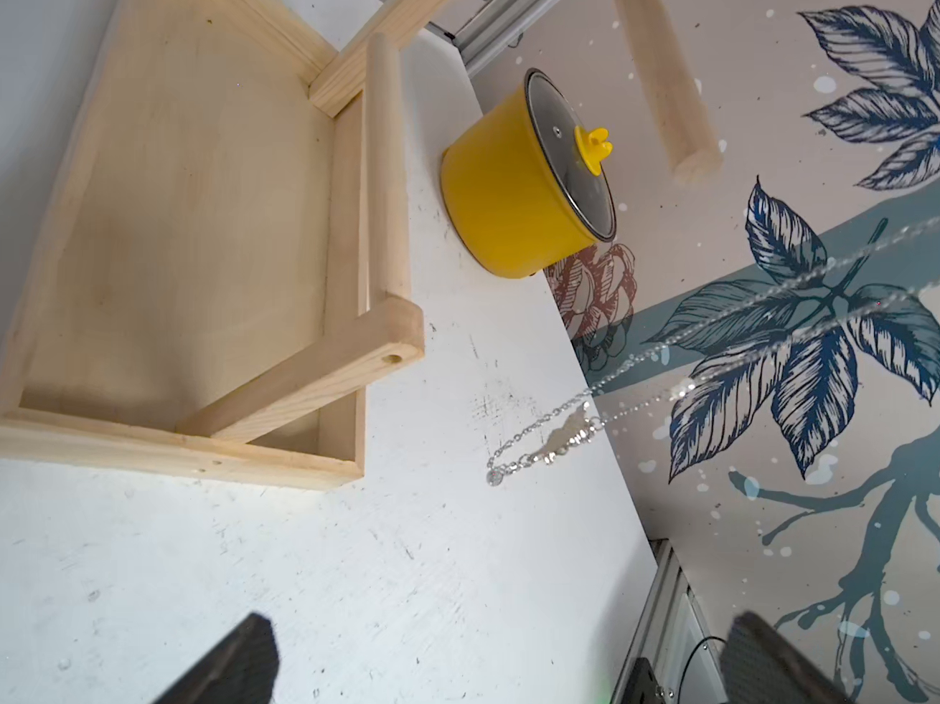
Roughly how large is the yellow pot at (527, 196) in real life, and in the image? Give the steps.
Real size ≈ 16.5 cm
Edges: (470, 251), (598, 129)
Size in pixels = sqrt((598 - 470)^2 + (251 - 129)^2) = 177 px
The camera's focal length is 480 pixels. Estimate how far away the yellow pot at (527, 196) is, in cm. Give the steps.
Depth = focal length * real size / size in pixels = 480 * 16.5 / 177 = 44.7 cm
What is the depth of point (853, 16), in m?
0.483
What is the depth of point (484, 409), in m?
0.441
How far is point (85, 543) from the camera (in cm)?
19.3
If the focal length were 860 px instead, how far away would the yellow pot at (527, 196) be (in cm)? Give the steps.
Depth = focal length * real size / size in pixels = 860 * 16.5 / 177 = 80.2 cm
